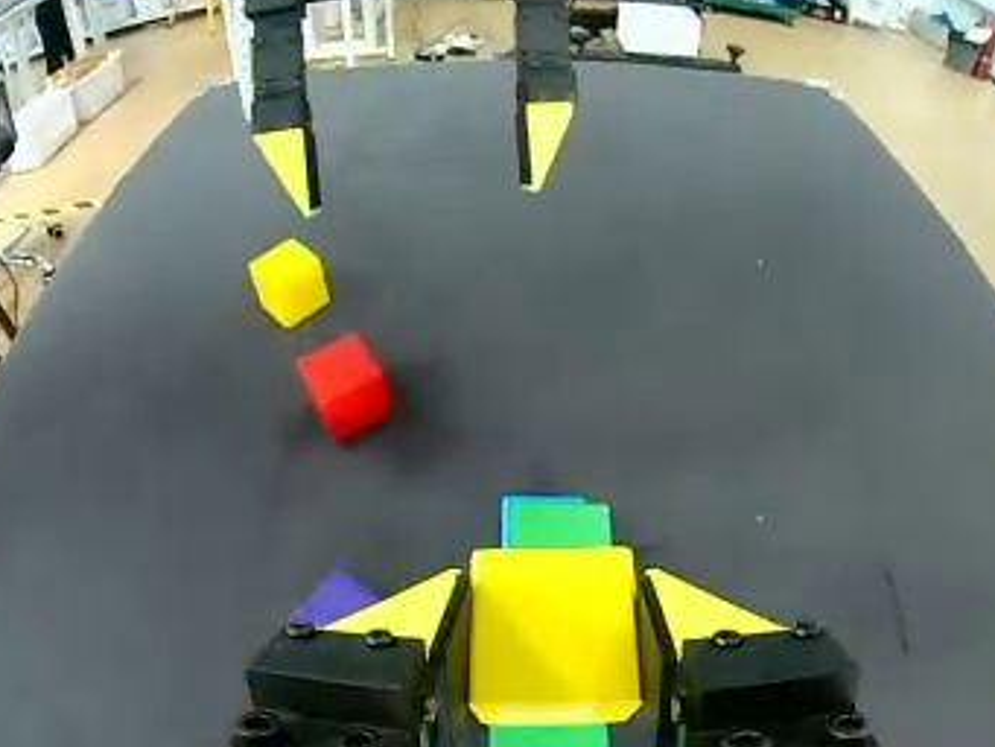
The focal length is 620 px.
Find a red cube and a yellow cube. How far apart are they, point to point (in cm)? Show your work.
Red cube: pixel (345, 383), depth ≈ 24.8 cm
Yellow cube: pixel (287, 275), depth ≈ 29.3 cm
Gap across the image ≈ 7.5 cm
Depth gap = 29.3 - 24.8 = 4.5 cm
Total distance = √(gap across the image² + depth gap²) = √(7.5² + 4.5²) = 8.7 cm
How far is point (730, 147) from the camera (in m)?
0.466
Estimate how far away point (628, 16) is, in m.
2.117
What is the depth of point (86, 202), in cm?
169.5
